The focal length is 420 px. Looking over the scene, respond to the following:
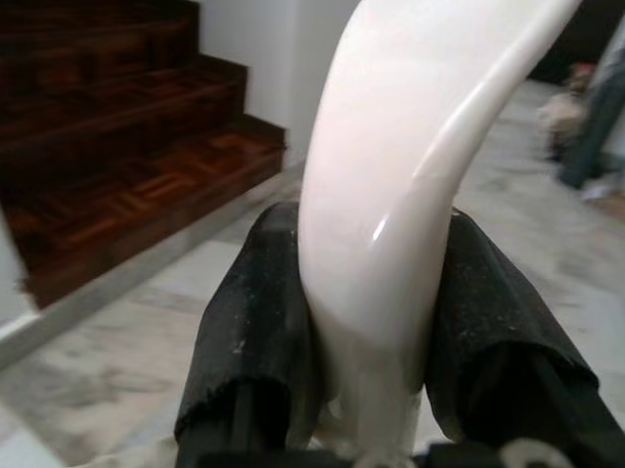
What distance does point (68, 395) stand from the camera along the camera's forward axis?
84.1cm

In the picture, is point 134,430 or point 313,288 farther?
point 134,430

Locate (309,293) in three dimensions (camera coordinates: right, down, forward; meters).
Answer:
(0.000, 0.009, 0.063)

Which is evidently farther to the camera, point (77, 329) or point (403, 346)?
point (77, 329)

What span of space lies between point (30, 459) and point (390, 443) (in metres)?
0.952

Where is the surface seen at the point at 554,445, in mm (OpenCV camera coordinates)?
(40, 35, 70)

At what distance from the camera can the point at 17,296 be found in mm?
820

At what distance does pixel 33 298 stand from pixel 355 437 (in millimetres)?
970

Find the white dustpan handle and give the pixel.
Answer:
[411,170]

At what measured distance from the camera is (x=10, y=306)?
817 mm

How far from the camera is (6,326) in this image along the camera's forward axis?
0.828 m

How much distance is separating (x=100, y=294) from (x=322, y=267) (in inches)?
41.70

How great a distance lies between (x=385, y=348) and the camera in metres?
0.062

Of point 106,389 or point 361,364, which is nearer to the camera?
point 361,364

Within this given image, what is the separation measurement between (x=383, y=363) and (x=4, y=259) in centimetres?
91.4

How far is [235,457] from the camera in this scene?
0.074 meters

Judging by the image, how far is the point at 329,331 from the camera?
6.3cm

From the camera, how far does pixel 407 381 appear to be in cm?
6.7
